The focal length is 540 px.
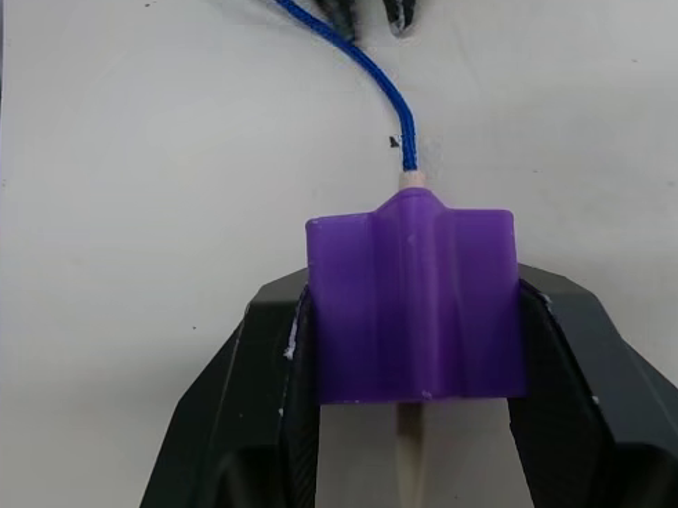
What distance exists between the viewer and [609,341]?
0.066 m

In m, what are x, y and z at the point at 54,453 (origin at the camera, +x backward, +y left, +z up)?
(-0.099, 0.052, -0.036)

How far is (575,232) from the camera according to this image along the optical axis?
100mm

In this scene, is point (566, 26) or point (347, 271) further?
point (566, 26)

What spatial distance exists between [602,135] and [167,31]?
0.093m

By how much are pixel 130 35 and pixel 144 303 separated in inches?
2.31

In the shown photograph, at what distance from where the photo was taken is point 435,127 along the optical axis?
0.106 m

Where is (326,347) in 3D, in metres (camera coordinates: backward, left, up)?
(-0.080, 0.002, -0.014)

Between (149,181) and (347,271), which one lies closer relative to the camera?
(347,271)

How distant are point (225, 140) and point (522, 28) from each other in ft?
0.214

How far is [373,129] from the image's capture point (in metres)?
0.107

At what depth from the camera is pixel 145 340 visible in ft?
0.336

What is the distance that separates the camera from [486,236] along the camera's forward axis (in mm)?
82

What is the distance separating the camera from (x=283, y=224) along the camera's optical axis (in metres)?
0.104

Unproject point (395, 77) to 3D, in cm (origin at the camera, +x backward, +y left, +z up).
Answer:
(-10.8, -1.2, 3.6)

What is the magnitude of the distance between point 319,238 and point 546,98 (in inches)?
2.25

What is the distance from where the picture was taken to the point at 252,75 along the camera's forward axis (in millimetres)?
112

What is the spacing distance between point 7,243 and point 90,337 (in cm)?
2.7

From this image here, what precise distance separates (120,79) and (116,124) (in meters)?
0.011

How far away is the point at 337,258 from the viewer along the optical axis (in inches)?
3.25
